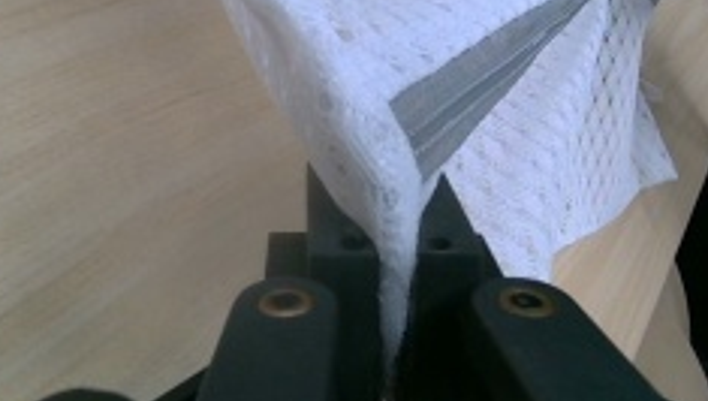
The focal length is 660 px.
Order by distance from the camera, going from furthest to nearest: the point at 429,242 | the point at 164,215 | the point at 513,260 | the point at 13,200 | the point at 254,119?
the point at 513,260
the point at 254,119
the point at 164,215
the point at 13,200
the point at 429,242

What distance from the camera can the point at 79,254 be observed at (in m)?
0.123

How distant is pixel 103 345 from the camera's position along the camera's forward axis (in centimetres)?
12.3

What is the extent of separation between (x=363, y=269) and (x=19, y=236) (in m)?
0.071

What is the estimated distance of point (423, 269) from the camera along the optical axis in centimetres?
8.0

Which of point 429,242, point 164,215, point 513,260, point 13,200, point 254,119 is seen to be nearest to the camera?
point 429,242

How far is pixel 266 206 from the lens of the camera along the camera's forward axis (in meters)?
0.158

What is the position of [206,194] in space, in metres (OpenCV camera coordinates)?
(-0.034, -0.001, 0.147)

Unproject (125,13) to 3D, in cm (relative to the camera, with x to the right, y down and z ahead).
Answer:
(-5.1, -4.2, 14.0)

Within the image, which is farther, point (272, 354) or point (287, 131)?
point (287, 131)

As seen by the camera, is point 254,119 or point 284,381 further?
point 254,119

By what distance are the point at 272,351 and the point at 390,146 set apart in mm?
36

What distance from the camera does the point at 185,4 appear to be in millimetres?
152

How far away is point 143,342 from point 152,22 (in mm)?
71

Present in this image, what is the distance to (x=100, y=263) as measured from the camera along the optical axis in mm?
126

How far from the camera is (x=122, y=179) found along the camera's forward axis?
13.2 cm

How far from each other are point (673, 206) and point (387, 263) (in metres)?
0.304

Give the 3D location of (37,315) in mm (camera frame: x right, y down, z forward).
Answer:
(-57, 21, 116)

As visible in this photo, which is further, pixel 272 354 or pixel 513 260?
pixel 513 260

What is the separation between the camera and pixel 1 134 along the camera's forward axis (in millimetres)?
116

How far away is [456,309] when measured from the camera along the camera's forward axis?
8.1 centimetres

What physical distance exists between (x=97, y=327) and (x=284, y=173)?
6.1cm

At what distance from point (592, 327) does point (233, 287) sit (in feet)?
0.306
